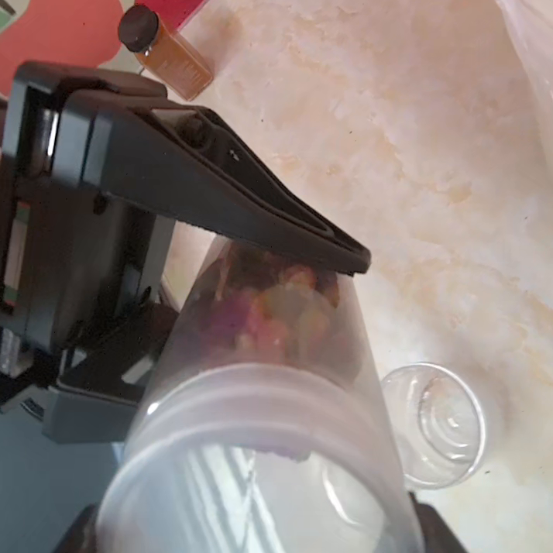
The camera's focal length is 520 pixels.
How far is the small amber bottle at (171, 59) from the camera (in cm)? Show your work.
Real size ≈ 11.1 cm
Endpoints: (123, 15), (204, 89)
Size in pixels = √((204 − 123)² + (89 − 15)²) = 110 px
Depth = focal length × real size ÷ size in pixels = 520 × 11.1 ÷ 110 = 52.5 cm
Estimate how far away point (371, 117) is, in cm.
48.0
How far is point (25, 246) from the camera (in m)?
0.142
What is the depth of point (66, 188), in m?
0.139
